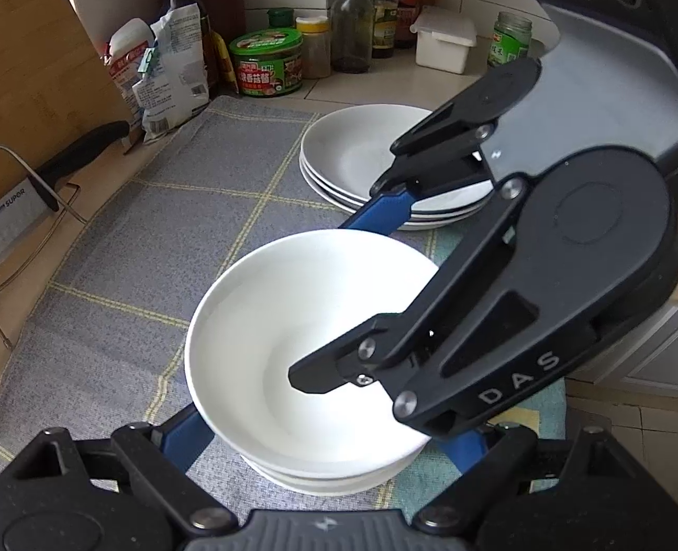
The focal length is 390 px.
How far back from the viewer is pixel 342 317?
0.184 metres

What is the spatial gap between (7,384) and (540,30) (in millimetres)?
1189

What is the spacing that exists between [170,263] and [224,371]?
189 mm

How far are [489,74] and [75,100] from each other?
14.79 inches

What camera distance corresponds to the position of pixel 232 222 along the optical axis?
33.6cm

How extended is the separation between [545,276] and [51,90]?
0.419 m

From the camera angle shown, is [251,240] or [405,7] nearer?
[251,240]

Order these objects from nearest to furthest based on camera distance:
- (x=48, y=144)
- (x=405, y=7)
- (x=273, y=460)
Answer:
(x=273, y=460)
(x=48, y=144)
(x=405, y=7)

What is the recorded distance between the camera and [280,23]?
504 millimetres

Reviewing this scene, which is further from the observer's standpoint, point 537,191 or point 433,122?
point 433,122

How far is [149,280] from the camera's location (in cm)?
29.3

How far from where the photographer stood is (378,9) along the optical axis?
55.0 centimetres

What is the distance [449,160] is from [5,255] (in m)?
0.341

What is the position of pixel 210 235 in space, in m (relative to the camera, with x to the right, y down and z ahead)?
(-0.111, -0.036, 0.326)

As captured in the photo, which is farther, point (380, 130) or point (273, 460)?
point (380, 130)

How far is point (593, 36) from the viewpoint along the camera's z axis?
8.1cm

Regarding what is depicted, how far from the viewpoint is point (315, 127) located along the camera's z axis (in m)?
0.360

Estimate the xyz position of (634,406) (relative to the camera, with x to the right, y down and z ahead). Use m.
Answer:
(0.966, 0.394, 0.938)

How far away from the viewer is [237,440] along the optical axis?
4.68 inches

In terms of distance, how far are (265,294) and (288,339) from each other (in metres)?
0.024

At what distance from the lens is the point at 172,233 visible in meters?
0.327

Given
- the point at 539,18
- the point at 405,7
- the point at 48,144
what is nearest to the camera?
the point at 48,144

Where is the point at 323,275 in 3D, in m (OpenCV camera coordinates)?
(-0.007, 0.000, 0.181)
